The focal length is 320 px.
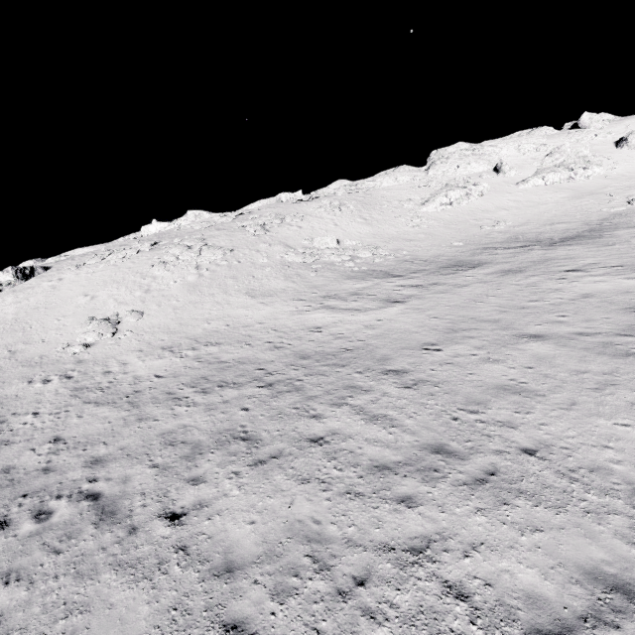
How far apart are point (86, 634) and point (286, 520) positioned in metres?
4.03

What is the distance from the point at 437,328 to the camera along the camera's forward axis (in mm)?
15789

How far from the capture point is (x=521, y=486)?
7.47 meters

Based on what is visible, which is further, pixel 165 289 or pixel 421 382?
pixel 165 289

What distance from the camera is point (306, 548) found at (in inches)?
267

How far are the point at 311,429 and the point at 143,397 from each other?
8631 millimetres

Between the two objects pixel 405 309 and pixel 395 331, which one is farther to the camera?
pixel 405 309

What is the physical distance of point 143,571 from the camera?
6832 mm

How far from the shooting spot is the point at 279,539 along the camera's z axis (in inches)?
278

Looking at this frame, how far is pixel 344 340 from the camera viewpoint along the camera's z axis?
16.3m

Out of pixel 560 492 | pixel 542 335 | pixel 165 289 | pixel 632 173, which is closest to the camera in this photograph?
pixel 560 492

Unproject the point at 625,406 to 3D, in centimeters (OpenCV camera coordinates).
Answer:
(914, 264, 942)

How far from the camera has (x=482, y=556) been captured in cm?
621

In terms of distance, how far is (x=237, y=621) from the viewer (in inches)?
225

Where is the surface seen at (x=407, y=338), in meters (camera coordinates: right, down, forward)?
(4.33, 1.03, 15.31)

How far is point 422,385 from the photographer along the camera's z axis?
460 inches

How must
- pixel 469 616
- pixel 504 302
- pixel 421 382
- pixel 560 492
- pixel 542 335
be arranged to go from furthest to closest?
1. pixel 504 302
2. pixel 542 335
3. pixel 421 382
4. pixel 560 492
5. pixel 469 616

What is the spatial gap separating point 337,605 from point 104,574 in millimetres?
5135

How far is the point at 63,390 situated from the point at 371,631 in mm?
17843

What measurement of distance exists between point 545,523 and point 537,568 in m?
1.05

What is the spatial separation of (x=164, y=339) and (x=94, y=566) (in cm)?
1485

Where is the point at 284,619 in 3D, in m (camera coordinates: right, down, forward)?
(-0.59, 5.37, 5.64)

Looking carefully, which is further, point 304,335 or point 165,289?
point 165,289
